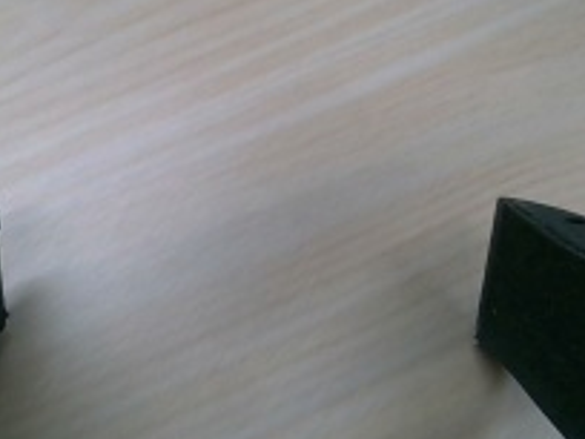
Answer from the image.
Along the viewing direction, how far away is the point at (121, 423), in meters? -> 0.100 m.
What's the spatial distance between the point at (90, 397) and the point at (245, 331), in meters? -> 0.029 m.
Estimate, in the real 3D scene, the distance from the point at (262, 383) to the point at (388, 426). Report lengths in meters. -> 0.021 m.
I need to know if the point at (44, 383) is closer than 0.16 m to the camera. Reply YES or NO. -> YES.
Work out how far the point at (262, 383) is from the camera's viewpoint. Report lengths in meters. -> 0.106 m.
Can you tell how far the point at (90, 397) is from the camera, in meters? -> 0.100 m.
